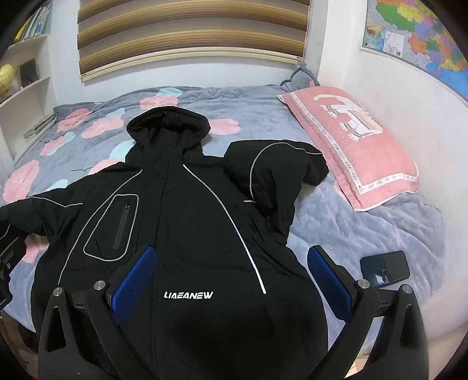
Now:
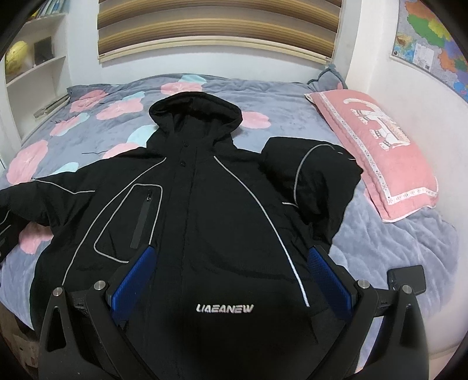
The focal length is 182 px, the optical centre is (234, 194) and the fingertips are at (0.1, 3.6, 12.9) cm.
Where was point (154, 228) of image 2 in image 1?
[131, 232]
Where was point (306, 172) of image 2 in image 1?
[257, 170]
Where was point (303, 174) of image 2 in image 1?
[255, 172]
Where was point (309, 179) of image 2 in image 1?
[260, 176]
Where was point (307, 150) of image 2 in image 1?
[260, 150]
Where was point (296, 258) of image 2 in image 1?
[255, 250]
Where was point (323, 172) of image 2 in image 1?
[272, 169]
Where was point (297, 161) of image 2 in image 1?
[251, 161]
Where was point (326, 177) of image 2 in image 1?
[274, 173]
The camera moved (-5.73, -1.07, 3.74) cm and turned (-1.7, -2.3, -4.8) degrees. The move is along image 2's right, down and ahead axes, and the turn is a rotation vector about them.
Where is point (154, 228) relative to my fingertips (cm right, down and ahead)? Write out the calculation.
Match in image 1: (131, 232)
Lens distortion: too large to triangulate
Estimated depth ~ 28.2 cm
Right of the camera ~ -13.5 cm
Down from the camera ~ 5.7 cm
From the fingertips = (right, down, depth) - fingertips = (-13.5, 5.7, 28.2) - (0.1, 3.6, 12.9) = (-13.6, 2.1, 15.3) cm
Between the fingers? no
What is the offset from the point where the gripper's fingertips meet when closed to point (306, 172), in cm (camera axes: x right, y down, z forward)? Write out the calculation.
Match in image 1: (257, 170)
Lens distortion: too large to triangulate
Estimated depth ~ 27.5 cm
Right of the camera ~ 11.6 cm
Down from the camera ~ -3.7 cm
From the fingertips = (right, down, depth) - fingertips = (11.6, -3.7, 27.5) - (0.1, 3.6, 12.9) = (11.5, -7.3, 14.6) cm
Between the fingers? no
